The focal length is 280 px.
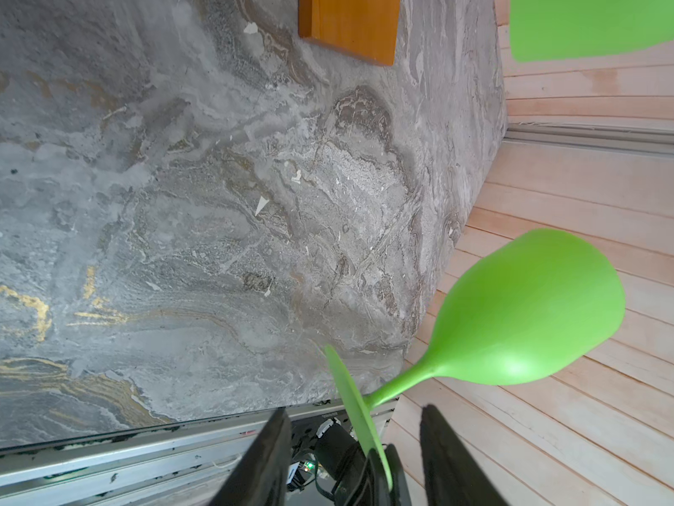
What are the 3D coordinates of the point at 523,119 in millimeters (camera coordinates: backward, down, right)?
(-686, -312, 470)

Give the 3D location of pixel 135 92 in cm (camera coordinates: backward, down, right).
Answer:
(-19.3, -9.6, -12.8)

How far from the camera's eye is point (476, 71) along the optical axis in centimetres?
49.4

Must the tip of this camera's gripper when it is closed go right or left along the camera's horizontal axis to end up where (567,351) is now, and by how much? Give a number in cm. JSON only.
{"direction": "right", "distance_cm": 12.4}

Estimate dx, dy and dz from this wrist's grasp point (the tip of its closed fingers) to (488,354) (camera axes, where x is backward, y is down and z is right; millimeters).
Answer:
(-58, 1, 78)

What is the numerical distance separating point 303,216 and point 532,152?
26.88 inches

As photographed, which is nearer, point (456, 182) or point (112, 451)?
point (112, 451)

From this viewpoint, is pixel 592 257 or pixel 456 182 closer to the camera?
pixel 592 257

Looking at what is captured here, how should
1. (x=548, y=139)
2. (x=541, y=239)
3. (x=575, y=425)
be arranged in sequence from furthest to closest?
(x=548, y=139), (x=575, y=425), (x=541, y=239)

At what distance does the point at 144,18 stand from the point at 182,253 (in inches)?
5.80

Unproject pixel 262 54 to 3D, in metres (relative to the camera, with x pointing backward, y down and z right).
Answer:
(-0.239, -0.151, -0.060)

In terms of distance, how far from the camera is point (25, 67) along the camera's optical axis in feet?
0.53

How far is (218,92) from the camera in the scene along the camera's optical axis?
22.5 cm

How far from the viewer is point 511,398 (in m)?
0.60

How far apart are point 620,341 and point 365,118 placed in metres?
0.64

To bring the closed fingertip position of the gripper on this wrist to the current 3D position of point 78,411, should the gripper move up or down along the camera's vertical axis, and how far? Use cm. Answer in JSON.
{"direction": "down", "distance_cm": 6.0}

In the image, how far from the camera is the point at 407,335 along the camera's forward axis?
2.092 feet

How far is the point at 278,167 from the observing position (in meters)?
0.28

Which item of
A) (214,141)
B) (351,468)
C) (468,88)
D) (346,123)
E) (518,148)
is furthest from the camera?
(518,148)

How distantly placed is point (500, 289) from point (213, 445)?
345 mm

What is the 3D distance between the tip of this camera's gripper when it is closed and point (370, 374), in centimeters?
50.6

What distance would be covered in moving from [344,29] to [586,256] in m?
0.26

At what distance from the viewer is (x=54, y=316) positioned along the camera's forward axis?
0.20m

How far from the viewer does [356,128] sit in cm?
33.5

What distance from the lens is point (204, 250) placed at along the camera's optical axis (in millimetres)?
255

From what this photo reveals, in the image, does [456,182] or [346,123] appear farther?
[456,182]

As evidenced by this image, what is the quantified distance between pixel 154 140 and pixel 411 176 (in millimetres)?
348
